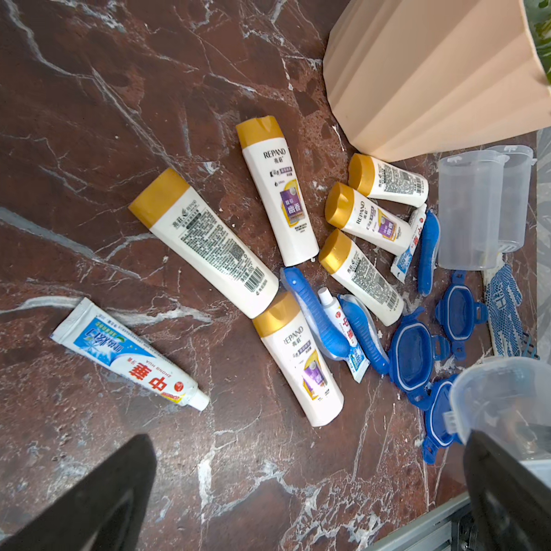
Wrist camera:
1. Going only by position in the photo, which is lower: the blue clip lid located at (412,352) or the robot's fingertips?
the robot's fingertips
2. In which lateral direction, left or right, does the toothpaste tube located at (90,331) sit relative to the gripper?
left
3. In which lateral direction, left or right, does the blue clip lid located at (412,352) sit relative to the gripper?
right
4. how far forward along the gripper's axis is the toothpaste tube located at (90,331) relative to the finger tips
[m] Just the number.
0.097
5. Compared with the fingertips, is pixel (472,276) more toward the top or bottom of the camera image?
top
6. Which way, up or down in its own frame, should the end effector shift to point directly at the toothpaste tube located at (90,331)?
down
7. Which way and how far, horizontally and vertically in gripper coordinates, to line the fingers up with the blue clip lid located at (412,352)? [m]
right: 0.139 and down: 0.182
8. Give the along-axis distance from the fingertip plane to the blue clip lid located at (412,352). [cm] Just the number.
25.7
